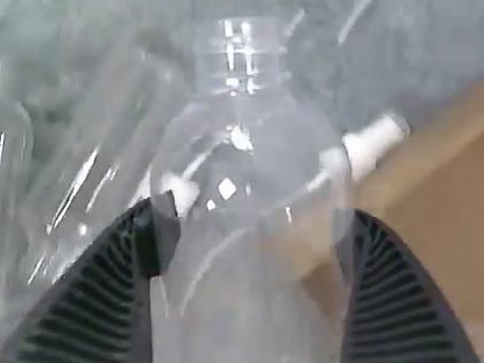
Is the 9 centimetres opening of the gripper wide enough for the bottle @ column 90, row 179?
A: Yes
B: No
=> A
Right or left: which way would the bottle need to move to be horizontally centred in the frame?
A: right
B: left
=> A
